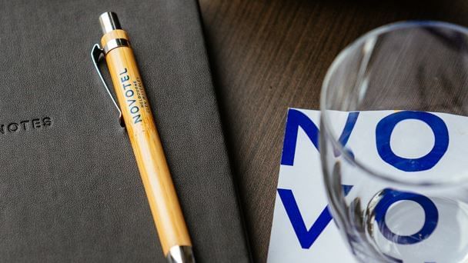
I'm about to grab the bamboo pen barrel at (145,141). How wide is it (centimeters)? No need to be exact. Answer: 1 cm.
I'd like the distance from the camera to the bamboo pen barrel at (145,141). Measure in centimeters. No need to be exact. Answer: 41 cm.
Camera-to-pen clip at (95,60) range (centimeters)? No need to be exact. Answer: 43 cm.
Quick question, how long is the bamboo pen barrel at (145,141) (centimeters)? No need to be exact. Answer: 10 cm.
Please, the length of the pen clip at (95,60) (centimeters)? No need to be exact. Answer: 4 cm.
